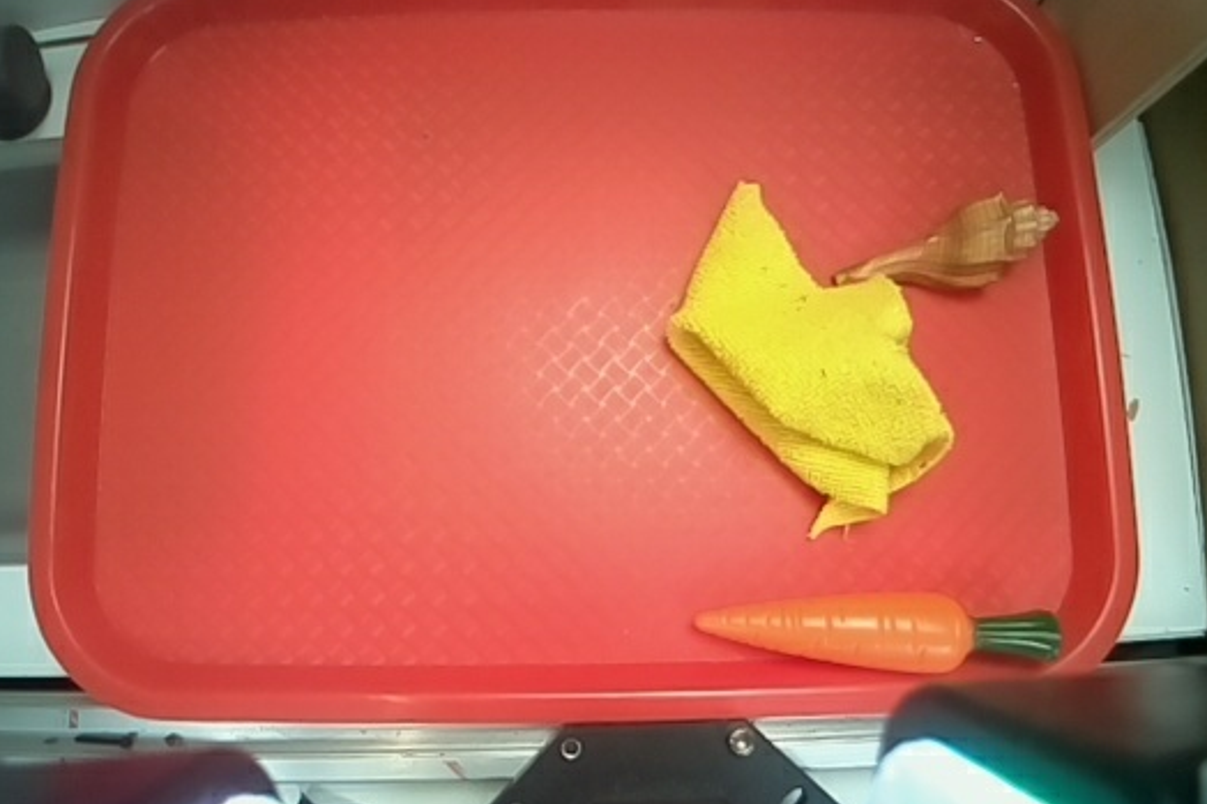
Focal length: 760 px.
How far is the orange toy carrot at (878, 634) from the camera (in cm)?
28.0
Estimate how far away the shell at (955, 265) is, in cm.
31.1
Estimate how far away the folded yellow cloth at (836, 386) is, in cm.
29.4
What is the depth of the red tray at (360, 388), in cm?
30.1
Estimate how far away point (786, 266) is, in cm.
29.2
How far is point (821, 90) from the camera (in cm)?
31.3
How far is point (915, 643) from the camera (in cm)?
27.3
